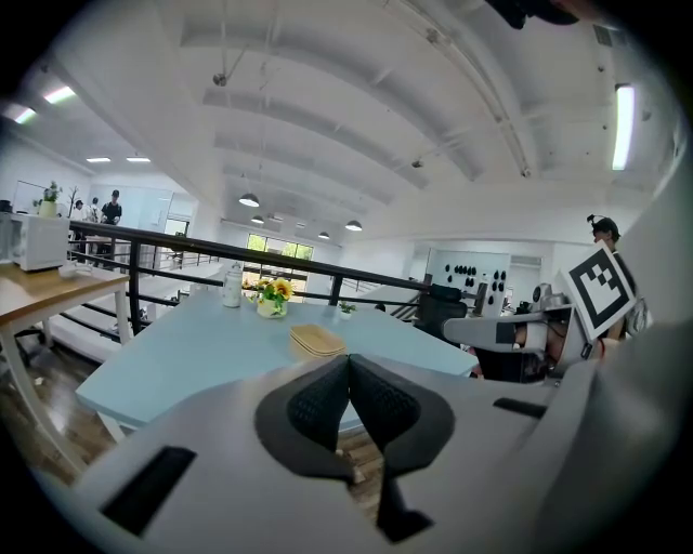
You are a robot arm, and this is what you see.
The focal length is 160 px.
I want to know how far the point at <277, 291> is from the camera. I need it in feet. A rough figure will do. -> about 2 ft
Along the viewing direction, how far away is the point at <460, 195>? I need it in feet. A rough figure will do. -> about 11 ft
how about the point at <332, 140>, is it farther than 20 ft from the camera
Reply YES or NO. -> NO
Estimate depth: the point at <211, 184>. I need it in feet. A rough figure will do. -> about 12 ft
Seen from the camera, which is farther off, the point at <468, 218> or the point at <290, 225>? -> the point at <290, 225>
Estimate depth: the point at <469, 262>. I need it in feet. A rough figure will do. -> about 15 ft
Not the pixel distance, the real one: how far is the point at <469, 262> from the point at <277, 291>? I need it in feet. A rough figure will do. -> about 19 ft
